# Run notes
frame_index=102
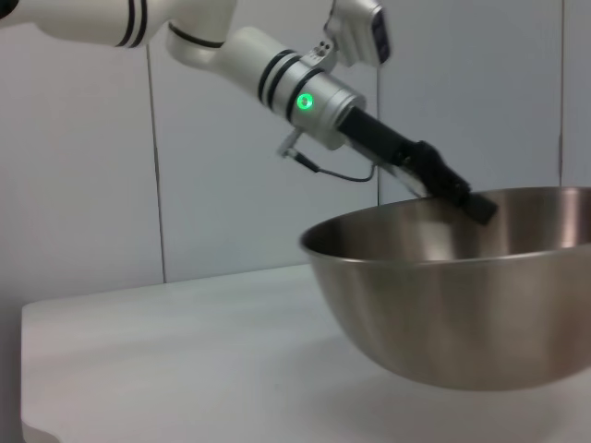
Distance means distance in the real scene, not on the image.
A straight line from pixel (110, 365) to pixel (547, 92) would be 0.563 meters long.
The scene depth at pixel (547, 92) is 0.662 meters.
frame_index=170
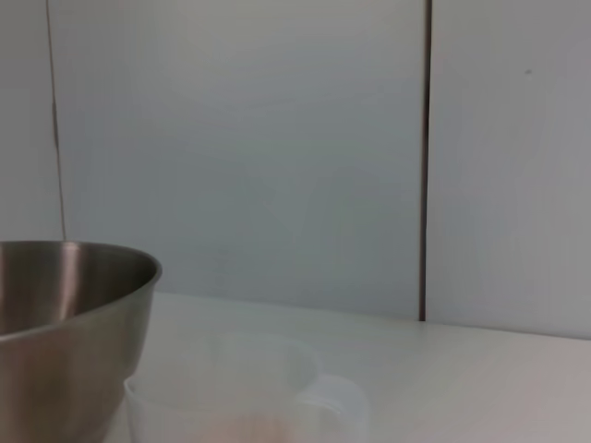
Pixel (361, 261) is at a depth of 0.499 meters.
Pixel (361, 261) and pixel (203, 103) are 0.210 meters apart.
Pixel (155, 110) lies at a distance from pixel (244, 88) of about 0.101 meters.
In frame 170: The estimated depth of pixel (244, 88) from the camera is 0.510 meters.
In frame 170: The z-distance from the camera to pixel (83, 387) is 0.236 meters.
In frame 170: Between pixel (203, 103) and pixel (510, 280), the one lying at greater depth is pixel (203, 103).
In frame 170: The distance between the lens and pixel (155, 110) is 0.551 meters.
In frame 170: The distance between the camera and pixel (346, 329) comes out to 0.475 meters.
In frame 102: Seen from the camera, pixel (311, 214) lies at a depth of 0.925 meters.
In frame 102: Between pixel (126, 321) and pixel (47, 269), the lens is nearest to pixel (126, 321).
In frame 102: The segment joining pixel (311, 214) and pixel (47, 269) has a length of 0.403 meters.
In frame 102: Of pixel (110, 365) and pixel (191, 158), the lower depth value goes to pixel (110, 365).
